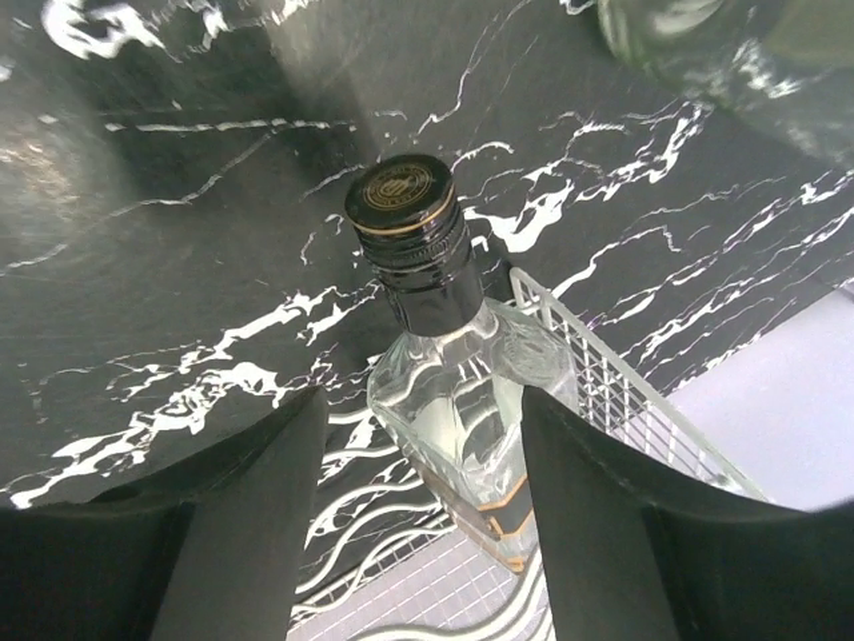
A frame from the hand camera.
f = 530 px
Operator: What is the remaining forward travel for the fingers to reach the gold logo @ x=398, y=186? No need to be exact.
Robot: 3 centimetres
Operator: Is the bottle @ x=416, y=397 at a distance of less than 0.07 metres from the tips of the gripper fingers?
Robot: Yes
